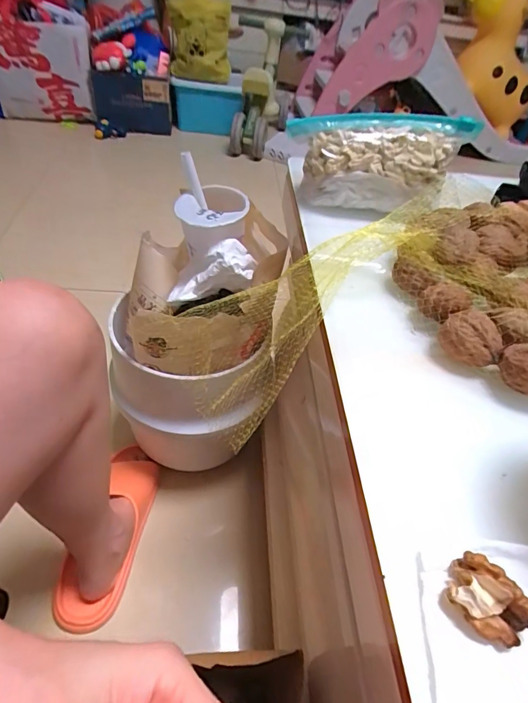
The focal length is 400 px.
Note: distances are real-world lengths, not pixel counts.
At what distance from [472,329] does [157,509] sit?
580 mm

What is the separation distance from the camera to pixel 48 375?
0.275 m

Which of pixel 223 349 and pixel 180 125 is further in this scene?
pixel 180 125

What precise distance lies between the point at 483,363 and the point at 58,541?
1.477ft

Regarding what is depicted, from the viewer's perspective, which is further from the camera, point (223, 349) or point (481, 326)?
point (223, 349)

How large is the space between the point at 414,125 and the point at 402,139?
0.059 ft

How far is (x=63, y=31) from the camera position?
1399mm

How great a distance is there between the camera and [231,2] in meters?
1.904

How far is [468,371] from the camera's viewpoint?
27.7 cm

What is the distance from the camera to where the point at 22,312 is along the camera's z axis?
0.273 m

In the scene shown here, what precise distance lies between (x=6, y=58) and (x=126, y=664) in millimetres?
1953

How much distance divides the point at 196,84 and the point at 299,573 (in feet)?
6.098

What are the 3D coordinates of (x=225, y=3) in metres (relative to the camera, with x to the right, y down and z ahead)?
(-0.171, -1.565, 1.813)

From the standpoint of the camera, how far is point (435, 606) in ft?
0.571

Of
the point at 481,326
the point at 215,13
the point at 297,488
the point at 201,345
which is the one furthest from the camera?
the point at 215,13

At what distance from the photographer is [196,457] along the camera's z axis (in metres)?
0.659

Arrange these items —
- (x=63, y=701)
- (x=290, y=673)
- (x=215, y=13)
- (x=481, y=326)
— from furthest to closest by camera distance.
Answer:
1. (x=215, y=13)
2. (x=290, y=673)
3. (x=481, y=326)
4. (x=63, y=701)

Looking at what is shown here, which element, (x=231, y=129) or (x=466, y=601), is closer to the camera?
(x=466, y=601)

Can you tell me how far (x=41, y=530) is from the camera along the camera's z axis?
1.395 ft

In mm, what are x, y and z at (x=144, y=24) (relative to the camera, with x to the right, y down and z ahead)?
(-474, -1299, 1601)

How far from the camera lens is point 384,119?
39.0cm

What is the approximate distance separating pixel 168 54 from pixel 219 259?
68.54 inches

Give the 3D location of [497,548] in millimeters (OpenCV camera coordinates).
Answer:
(110, 93, 189)
